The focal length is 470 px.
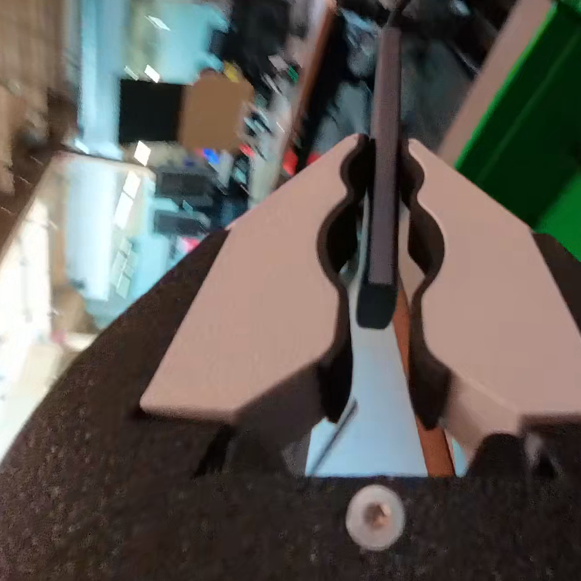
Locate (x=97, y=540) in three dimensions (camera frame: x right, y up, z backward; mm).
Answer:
(-18, -24, -60)

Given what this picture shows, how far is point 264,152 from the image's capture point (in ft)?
7.411

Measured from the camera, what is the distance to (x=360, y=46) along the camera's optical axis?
2976 mm

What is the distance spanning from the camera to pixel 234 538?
0.057 m

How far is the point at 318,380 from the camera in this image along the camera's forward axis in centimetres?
7.4

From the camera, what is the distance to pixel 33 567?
6.2cm

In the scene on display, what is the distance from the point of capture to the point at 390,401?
0.616 metres

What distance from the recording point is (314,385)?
7.4 centimetres

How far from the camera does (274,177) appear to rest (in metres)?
1.930

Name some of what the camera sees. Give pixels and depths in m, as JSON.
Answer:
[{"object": "green bin", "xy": [580, 116], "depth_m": 0.307}]
